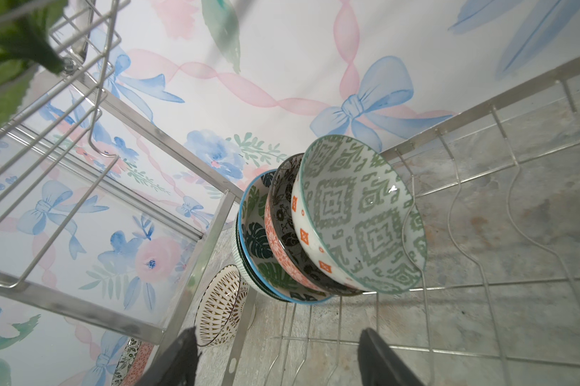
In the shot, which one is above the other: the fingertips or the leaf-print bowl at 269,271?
the leaf-print bowl at 269,271
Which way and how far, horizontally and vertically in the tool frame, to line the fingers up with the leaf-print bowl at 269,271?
left by 0.5 centimeters, down by 4.0 centimeters
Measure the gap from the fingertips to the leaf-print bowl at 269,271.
9.3 centimeters
